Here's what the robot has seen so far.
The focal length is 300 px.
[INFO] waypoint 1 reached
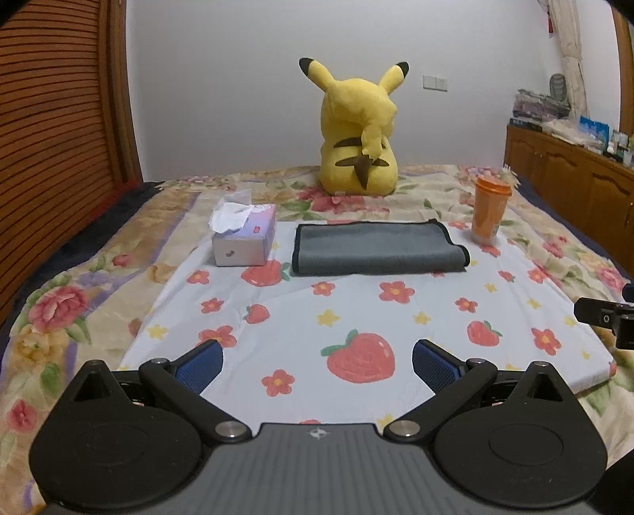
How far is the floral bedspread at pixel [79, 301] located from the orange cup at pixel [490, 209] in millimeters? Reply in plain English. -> Around 779mm.
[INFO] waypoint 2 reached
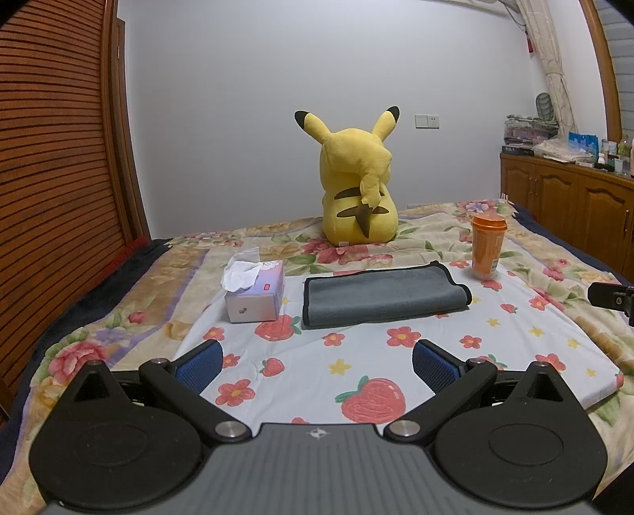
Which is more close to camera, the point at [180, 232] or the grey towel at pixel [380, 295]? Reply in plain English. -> Looks like the grey towel at pixel [380, 295].
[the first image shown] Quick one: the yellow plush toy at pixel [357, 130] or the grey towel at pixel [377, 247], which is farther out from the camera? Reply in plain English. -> The yellow plush toy is deeper.
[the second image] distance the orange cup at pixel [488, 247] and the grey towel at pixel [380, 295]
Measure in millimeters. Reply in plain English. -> It comes to 258mm.
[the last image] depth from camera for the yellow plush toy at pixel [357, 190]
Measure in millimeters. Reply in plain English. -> That's 845mm.
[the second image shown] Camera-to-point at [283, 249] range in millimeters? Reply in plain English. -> Somewhere near 947mm.
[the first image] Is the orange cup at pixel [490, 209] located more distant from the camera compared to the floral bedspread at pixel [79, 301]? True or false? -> true
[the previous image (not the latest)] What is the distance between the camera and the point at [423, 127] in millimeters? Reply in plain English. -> That's 1657mm.
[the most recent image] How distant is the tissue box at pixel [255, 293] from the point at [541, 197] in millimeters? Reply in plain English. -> I get 1797mm.
